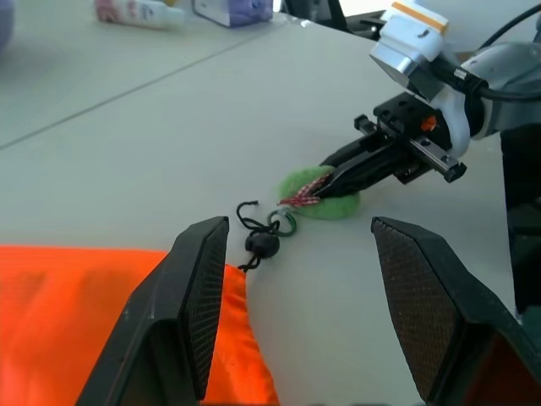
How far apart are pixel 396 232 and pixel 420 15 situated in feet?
0.583

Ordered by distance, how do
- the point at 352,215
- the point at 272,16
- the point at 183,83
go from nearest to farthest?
the point at 352,215
the point at 183,83
the point at 272,16

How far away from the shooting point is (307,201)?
0.243 m

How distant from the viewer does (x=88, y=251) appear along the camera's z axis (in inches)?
6.61

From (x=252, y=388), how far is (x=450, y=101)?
0.693 feet

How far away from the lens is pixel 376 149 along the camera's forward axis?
0.847 feet

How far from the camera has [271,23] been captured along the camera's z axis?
2.026ft

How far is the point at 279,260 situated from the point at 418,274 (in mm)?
143

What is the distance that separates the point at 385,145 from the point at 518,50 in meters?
0.107

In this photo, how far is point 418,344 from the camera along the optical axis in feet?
0.248

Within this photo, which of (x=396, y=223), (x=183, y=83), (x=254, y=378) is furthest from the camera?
(x=183, y=83)

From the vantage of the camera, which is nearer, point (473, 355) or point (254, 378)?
point (473, 355)

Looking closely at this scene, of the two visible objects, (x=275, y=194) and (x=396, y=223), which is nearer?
(x=396, y=223)

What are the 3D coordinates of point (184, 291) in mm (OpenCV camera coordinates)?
(-16, 17, 64)

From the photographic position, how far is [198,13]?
1.868 feet

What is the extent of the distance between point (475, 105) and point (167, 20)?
45.9 cm

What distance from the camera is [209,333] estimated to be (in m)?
0.077

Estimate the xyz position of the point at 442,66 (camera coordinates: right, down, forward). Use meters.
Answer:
(0.105, -0.084, 0.202)

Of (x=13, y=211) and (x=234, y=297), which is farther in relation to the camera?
(x=13, y=211)

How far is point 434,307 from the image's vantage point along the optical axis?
0.225ft

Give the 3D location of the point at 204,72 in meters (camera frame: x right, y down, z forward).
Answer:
(-0.079, -0.162, 0.408)

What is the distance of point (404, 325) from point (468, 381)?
0.071 ft

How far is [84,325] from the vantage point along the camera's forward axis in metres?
0.135
